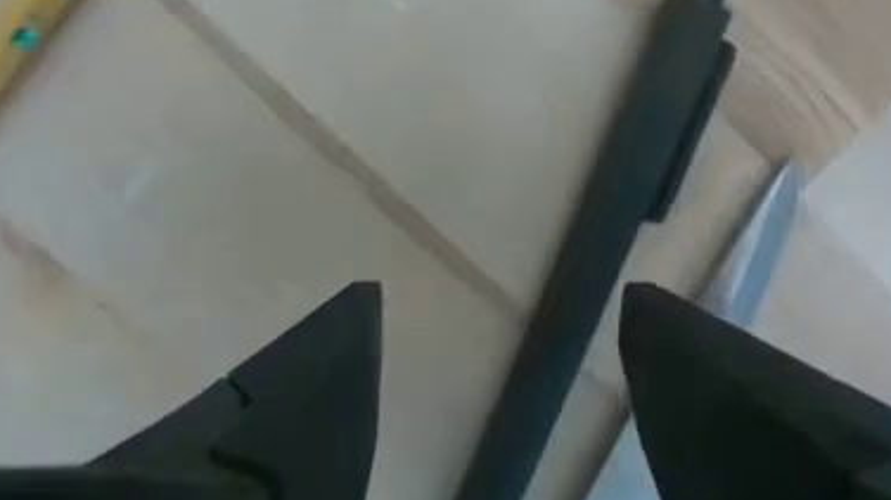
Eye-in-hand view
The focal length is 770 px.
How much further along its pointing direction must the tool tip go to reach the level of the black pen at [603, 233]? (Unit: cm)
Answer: Approximately 1.7 cm.
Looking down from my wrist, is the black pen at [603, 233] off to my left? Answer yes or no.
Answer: No.
